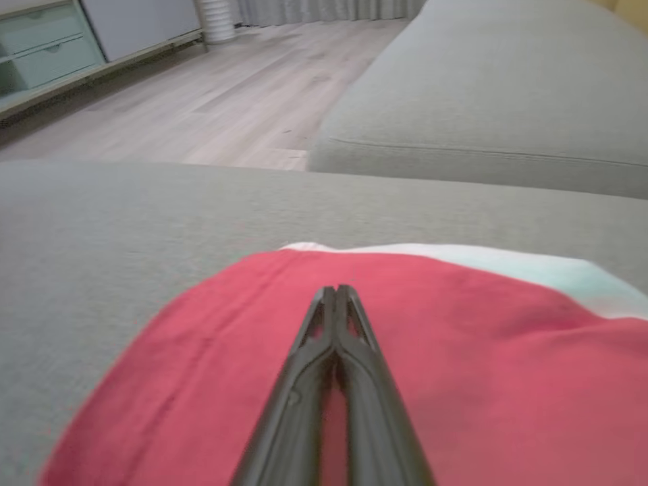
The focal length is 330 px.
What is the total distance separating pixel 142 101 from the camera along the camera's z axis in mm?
1817

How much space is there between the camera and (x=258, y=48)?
97.70 inches

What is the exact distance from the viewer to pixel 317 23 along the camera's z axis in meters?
3.064

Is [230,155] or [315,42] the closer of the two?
[230,155]

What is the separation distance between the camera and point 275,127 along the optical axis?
1.346 metres

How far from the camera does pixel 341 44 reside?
2.316 meters

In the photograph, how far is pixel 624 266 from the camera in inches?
6.39

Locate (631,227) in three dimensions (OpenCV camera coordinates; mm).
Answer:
(184, -10, 191)

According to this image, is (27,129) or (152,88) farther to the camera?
(152,88)

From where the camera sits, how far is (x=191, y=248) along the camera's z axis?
0.204 meters

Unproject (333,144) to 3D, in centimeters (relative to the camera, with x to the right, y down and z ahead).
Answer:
(1.2, -12.7, 44.4)

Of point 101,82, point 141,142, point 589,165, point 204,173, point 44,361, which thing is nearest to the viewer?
point 44,361

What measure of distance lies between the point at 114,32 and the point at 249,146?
134.7 cm

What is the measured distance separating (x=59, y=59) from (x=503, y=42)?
6.655ft

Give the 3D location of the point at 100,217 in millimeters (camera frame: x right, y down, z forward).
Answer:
(-166, -19, 252)

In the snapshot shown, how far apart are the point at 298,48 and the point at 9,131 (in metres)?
1.740

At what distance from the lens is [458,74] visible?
0.464 metres

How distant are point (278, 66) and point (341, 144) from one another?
6.146ft

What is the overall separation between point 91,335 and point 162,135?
4.778 ft

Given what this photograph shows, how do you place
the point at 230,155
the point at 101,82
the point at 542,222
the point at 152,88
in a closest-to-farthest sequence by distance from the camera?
the point at 542,222 → the point at 230,155 → the point at 152,88 → the point at 101,82

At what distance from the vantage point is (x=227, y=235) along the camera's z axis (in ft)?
0.696

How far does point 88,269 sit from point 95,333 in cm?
5.9

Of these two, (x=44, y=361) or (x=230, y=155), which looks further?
(x=230, y=155)
